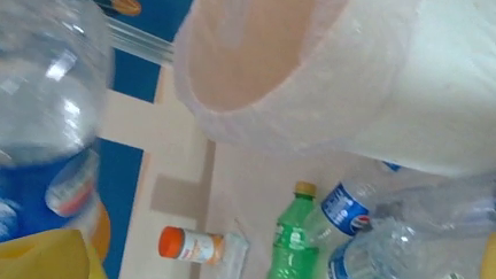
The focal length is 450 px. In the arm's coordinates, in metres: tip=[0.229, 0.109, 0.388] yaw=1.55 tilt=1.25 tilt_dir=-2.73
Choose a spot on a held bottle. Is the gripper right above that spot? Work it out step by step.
Held bottle: at (4, 115)
Where the gripper would land: right of the picture
Error right in the picture: about -0.075 m
Error up in the picture: about 0.046 m
Picture right, in the arm's axes = (cos(yaw), sin(yaw)) = (cos(1.55), sin(1.55)) = (0.021, 1.000)
Picture up, in the arm's axes = (-sin(yaw), cos(yaw)) = (-1.000, 0.021)
Move = error right * picture right + error up * picture up = -0.075 * (0.021, 1.000) + 0.046 * (-1.000, 0.021) = (-0.048, -0.074) m
Target = tip + move = (0.229, 0.109) + (-0.048, -0.074) = (0.181, 0.035) m
Distance to move = sqrt((-0.048)^2 + (-0.074)^2) = 0.088 m
Lined up (within 0.02 m)? 0.088 >= 0.02, so no
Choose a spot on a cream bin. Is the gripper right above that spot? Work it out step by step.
Cream bin: at (452, 59)
Where the gripper would land: right of the picture
Error right in the picture: about -0.040 m
Error up in the picture: about 0.157 m
Picture right, in the arm's axes = (cos(yaw), sin(yaw)) = (cos(1.55), sin(1.55)) = (0.021, 1.000)
Picture up, in the arm's axes = (-sin(yaw), cos(yaw)) = (-1.000, 0.021)
Move = error right * picture right + error up * picture up = -0.040 * (0.021, 1.000) + 0.157 * (-1.000, 0.021) = (-0.158, -0.037) m
Target = tip + move = (0.229, 0.109) + (-0.158, -0.037) = (0.071, 0.072) m
Distance to move = sqrt((-0.158)^2 + (-0.037)^2) = 0.162 m
Lined up (within 0.02 m)? 0.162 >= 0.02, so no
